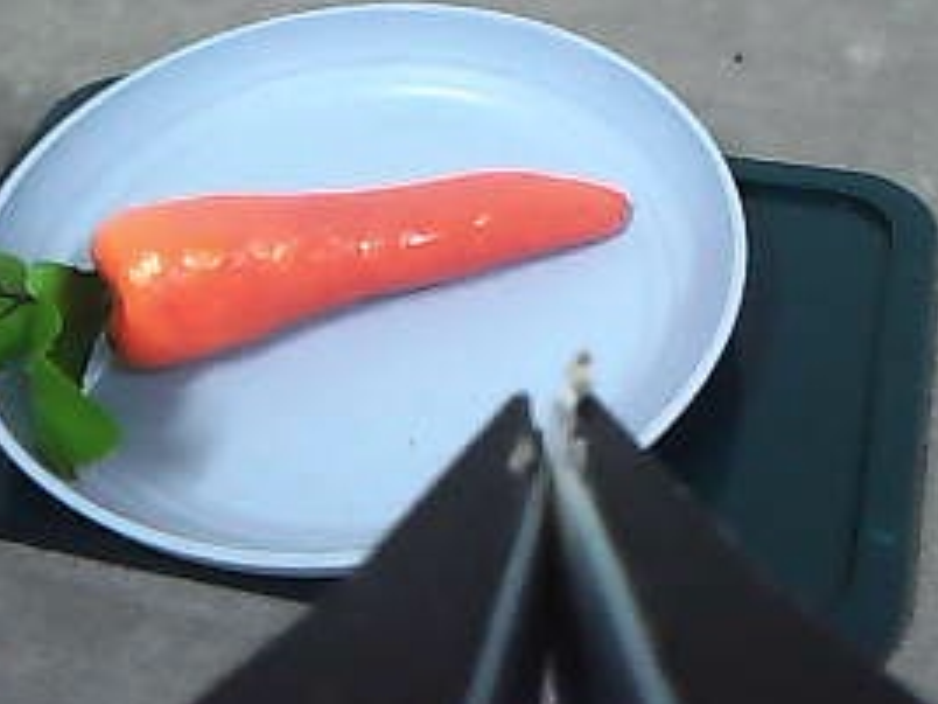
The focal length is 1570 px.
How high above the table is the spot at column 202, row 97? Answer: 24 mm
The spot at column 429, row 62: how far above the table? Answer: 23 mm
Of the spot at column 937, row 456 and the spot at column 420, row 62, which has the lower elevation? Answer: the spot at column 937, row 456
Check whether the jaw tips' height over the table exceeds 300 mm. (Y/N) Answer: N
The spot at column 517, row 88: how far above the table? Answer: 21 mm
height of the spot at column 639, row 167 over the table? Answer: 20 mm
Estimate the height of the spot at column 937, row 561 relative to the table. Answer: 0 mm
